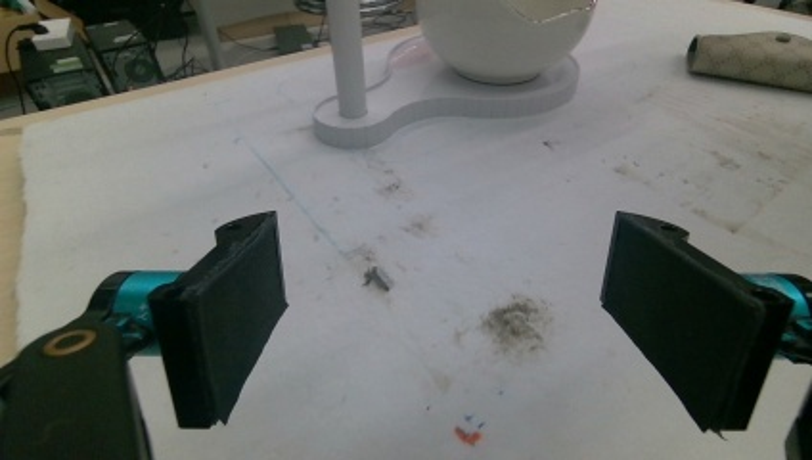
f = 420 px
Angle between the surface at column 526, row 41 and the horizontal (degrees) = 74°
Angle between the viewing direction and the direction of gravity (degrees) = 48°
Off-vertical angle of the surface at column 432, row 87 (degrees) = 89°
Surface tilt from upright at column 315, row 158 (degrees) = 90°
